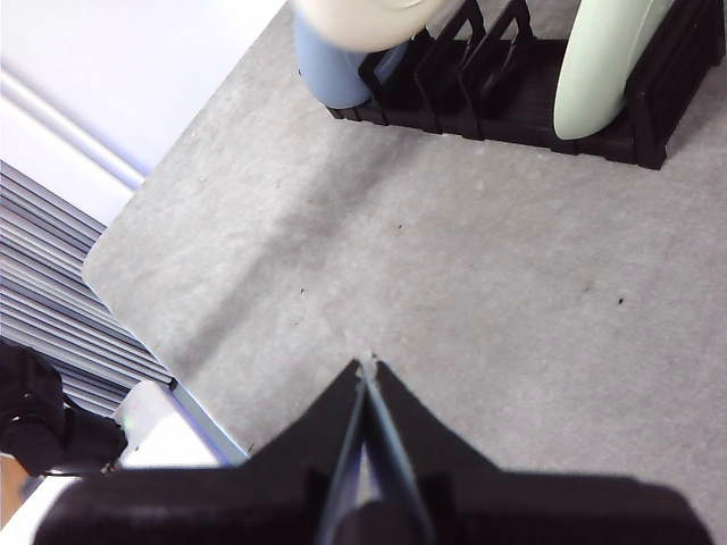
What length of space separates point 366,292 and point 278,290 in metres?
0.118

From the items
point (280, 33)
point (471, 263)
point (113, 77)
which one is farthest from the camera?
point (113, 77)

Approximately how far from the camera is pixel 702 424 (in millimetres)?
299

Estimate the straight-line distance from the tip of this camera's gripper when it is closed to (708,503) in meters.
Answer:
0.256

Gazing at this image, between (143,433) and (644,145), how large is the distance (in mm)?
548

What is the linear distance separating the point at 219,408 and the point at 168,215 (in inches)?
14.83

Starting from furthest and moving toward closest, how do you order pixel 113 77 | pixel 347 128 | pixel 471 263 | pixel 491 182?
1. pixel 113 77
2. pixel 347 128
3. pixel 491 182
4. pixel 471 263

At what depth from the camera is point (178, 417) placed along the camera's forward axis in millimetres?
540

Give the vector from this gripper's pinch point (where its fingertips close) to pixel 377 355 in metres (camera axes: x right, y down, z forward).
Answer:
(0.005, 0.048, 0.308)

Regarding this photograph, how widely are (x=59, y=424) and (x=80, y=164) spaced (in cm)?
91.5

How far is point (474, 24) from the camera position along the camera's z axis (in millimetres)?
506

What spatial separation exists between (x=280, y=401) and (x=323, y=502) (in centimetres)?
42.3

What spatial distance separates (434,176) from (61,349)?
1280 millimetres

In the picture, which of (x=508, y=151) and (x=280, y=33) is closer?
(x=508, y=151)

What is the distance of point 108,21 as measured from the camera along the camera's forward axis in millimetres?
1083

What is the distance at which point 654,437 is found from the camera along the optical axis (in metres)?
0.308

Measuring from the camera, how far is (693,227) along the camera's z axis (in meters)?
0.358

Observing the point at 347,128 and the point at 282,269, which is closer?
the point at 282,269

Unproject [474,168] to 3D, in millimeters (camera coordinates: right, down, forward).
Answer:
(98, -99, 494)

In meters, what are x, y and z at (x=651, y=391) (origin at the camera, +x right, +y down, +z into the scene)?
(0.174, 0.075, 0.321)

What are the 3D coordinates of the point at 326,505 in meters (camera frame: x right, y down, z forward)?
(-0.006, 0.033, 0.073)

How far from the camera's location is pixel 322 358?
1.555ft

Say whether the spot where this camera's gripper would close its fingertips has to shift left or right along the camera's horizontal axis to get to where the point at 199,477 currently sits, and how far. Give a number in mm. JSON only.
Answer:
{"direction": "left", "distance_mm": 19}

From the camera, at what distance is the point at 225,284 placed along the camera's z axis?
2.001 feet

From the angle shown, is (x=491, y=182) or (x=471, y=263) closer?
(x=471, y=263)

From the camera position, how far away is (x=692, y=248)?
1.151 ft

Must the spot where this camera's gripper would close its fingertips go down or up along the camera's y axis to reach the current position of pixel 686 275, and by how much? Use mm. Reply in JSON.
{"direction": "up", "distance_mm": 23}
